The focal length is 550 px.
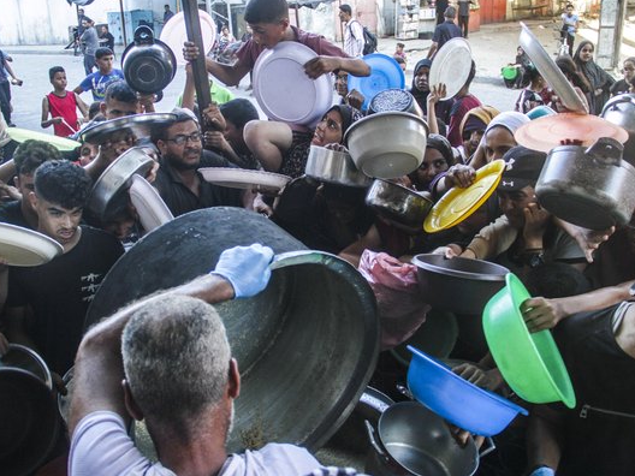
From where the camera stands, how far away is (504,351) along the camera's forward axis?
6.35ft

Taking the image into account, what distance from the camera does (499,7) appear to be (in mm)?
23282

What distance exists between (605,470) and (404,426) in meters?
0.89

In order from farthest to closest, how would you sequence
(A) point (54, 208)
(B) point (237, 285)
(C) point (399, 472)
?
(A) point (54, 208), (C) point (399, 472), (B) point (237, 285)

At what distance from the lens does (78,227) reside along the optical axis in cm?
279

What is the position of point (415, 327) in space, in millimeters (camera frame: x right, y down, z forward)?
(482, 441, 2739)

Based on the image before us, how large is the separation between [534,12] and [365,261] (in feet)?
84.2

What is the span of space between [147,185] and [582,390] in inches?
83.2

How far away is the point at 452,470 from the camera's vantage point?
8.32 feet

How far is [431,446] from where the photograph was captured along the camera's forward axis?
2646mm

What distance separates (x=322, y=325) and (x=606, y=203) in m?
1.24

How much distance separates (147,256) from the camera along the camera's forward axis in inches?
76.2

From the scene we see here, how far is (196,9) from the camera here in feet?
11.4

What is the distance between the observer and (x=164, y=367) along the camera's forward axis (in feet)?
4.08

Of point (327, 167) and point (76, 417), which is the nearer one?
point (76, 417)

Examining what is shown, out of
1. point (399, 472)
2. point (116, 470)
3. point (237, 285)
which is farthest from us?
point (399, 472)

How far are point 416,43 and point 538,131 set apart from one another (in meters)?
17.3

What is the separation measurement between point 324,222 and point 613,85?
537 centimetres

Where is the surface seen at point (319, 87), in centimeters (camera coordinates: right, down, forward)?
(1, -99, 365)

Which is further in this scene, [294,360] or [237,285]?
[294,360]

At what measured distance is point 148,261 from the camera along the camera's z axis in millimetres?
1922

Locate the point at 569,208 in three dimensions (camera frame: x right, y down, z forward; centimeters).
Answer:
(106, -12, 233)

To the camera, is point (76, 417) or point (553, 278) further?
point (553, 278)
